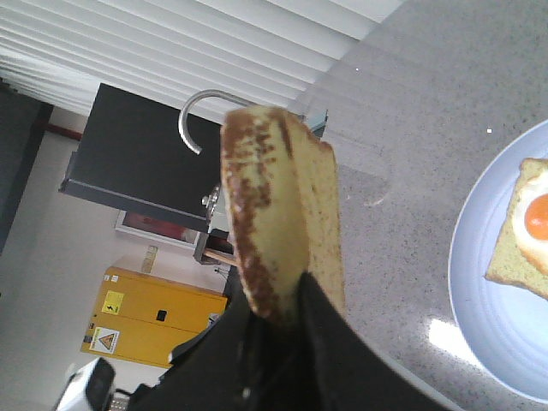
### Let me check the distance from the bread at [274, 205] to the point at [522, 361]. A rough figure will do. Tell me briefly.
~33 cm

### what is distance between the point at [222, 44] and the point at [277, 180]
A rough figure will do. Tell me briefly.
121 cm

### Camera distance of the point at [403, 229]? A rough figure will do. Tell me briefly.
58 cm or so.

